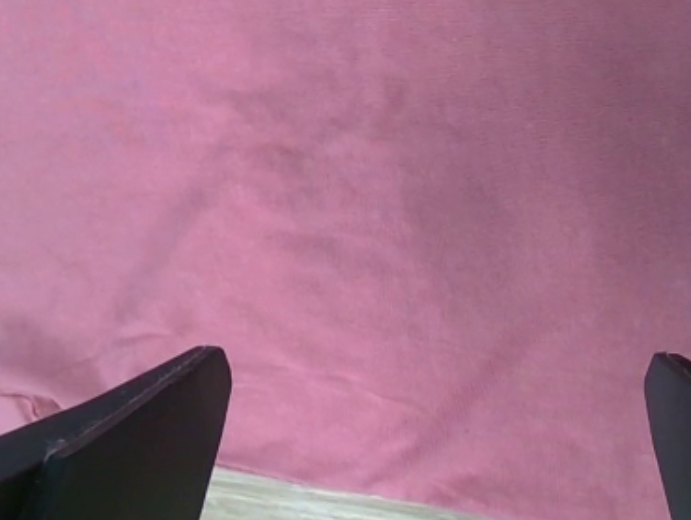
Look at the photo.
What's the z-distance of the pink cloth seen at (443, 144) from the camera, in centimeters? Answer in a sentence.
I'd say 20.1 cm.
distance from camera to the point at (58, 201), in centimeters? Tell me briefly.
Close to 30.0 cm.
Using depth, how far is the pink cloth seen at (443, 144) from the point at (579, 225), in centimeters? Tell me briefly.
Just about 4.3 cm.
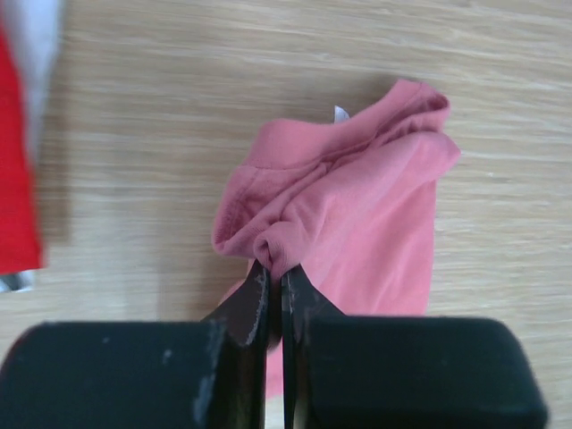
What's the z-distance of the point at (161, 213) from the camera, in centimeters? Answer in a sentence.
I'd say 27.3 cm.
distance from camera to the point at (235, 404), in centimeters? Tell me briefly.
Close to 4.7 cm.
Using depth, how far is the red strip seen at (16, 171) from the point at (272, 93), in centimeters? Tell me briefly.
Just about 17.7 cm.
